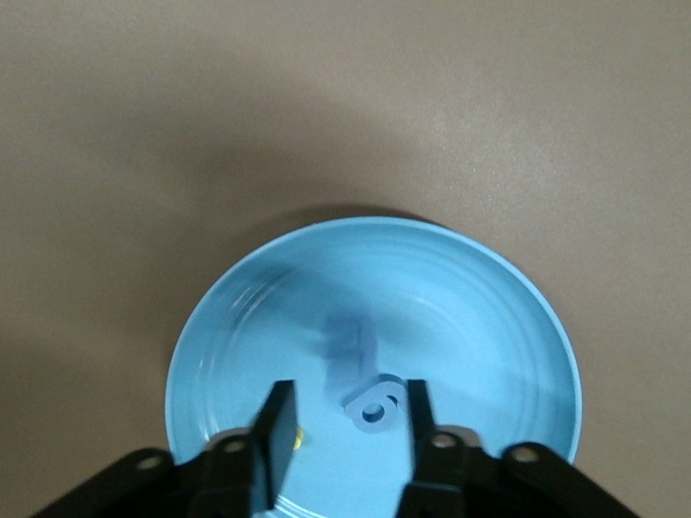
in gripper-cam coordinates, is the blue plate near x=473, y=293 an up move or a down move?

Up.

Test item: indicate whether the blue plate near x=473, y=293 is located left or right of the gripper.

Right.

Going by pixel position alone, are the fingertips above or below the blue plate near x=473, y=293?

Below.

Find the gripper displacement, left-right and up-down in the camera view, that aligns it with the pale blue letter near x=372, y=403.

0.7 cm to the right, 3.5 cm down.

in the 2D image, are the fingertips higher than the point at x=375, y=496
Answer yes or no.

Yes.

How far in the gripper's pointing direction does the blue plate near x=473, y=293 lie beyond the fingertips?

Roughly 6.0 cm.

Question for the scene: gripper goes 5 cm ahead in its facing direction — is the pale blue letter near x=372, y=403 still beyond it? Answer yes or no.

Yes.

